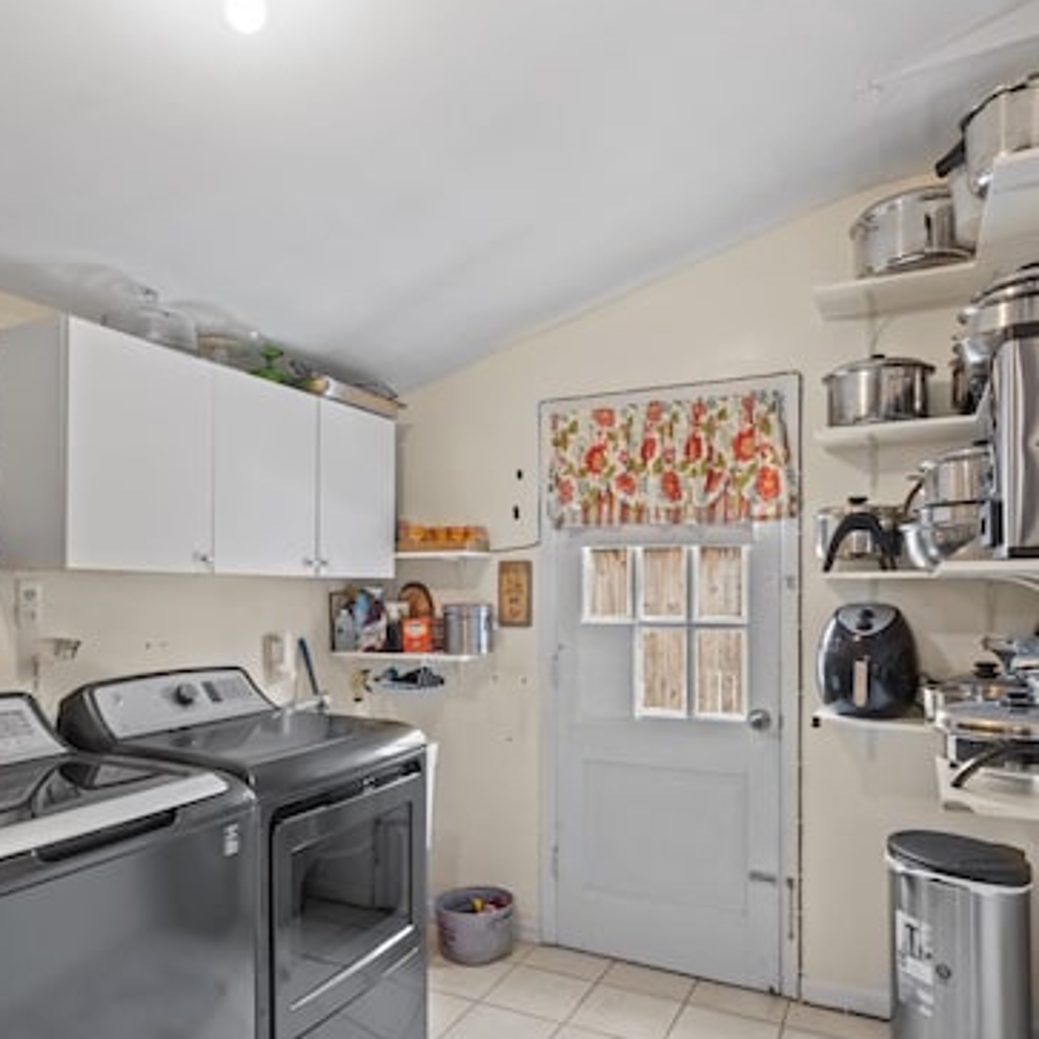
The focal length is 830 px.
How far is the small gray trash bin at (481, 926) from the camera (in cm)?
323.2
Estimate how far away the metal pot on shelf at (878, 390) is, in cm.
251.4
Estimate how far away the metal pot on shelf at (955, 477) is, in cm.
175.1
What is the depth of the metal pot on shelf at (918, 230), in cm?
243.4
